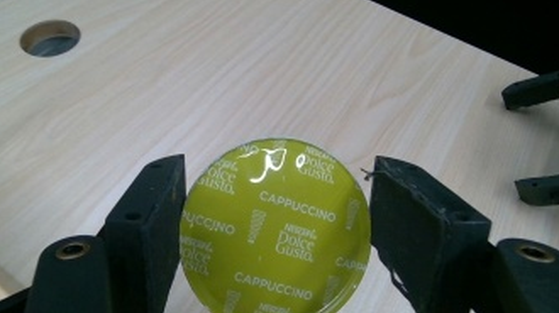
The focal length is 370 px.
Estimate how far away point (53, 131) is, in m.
0.265
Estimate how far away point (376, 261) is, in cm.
23.0
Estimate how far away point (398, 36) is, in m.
0.363
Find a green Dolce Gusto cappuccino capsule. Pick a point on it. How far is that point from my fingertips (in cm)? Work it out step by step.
Where the fingertips would meet: pixel (280, 190), depth ≈ 11.4 cm
Green Dolce Gusto cappuccino capsule: pixel (275, 229), depth ≈ 8.5 cm
Ahead = object depth - fingertip depth = 8.5 - 11.4 = -2.9 cm
Right of the fingertips ≈ -0.4 cm
Down from the fingertips ≈ 0.7 cm
Distance = √(ahead² + right² + down²) = √((-2.9)² + (-0.4)² + 0.7²) = 3.0 cm
